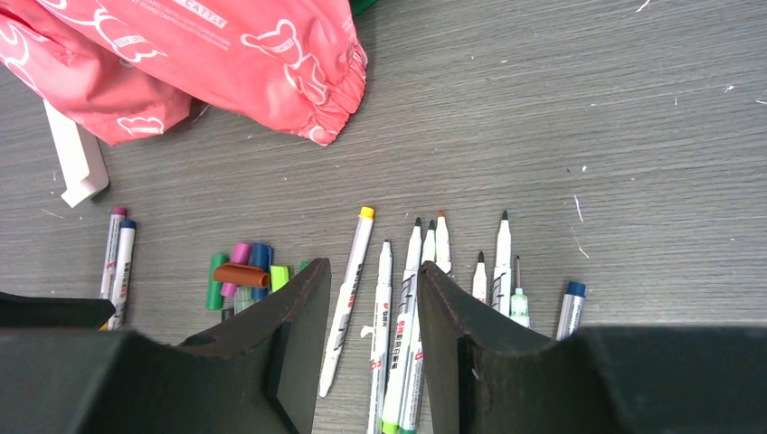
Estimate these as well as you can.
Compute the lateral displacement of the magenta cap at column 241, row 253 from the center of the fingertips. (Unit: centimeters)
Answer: left 9.9
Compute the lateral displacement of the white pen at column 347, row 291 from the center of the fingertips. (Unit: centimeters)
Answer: left 1.7
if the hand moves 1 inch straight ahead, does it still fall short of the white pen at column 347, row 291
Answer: Yes.
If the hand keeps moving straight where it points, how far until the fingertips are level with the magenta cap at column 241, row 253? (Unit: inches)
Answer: 3.4
